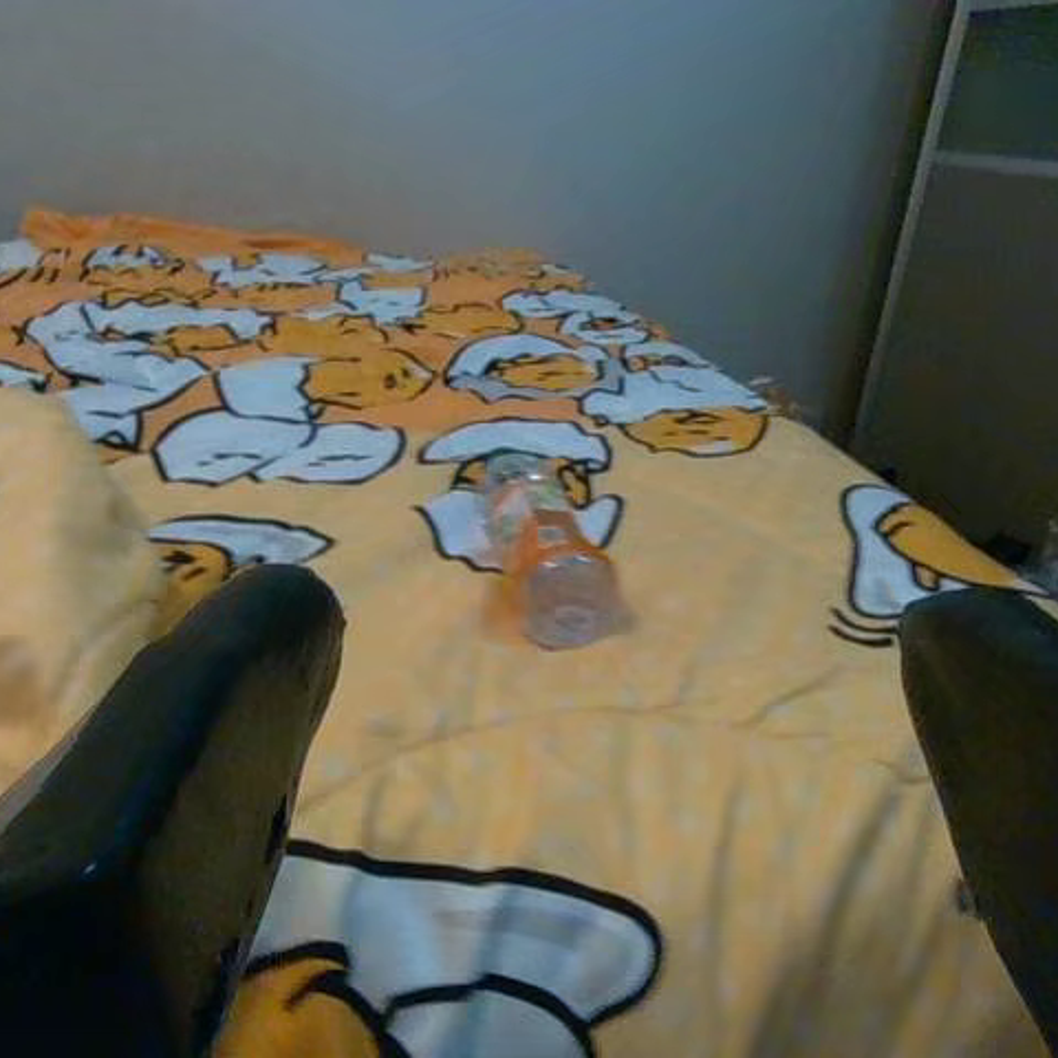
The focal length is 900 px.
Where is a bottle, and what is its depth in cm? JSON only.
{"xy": [560, 574], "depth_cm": 42.7}
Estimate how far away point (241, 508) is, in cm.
54.2
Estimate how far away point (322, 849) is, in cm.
32.3
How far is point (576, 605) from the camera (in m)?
0.434
